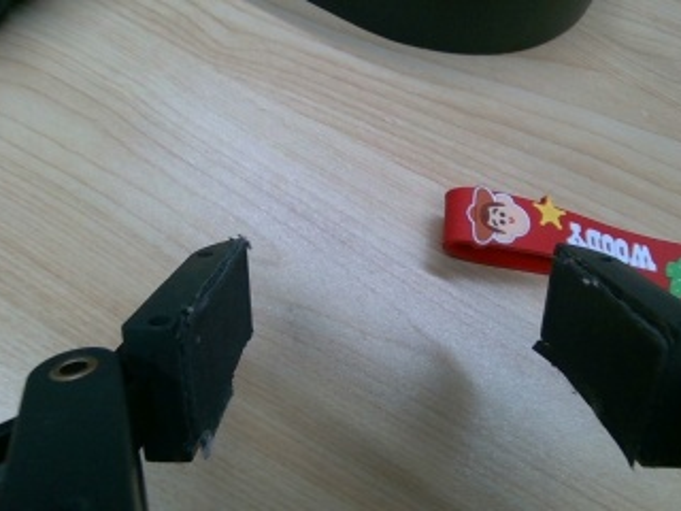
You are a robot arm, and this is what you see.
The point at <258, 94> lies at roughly 150 mm from the camera.
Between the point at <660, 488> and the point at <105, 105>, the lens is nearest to the point at <660, 488>.
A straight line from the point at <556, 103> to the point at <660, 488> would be 126 mm long.
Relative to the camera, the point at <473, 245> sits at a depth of 121 mm.
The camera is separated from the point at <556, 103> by 165 mm.
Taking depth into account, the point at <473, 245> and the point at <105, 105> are 116 mm apart.
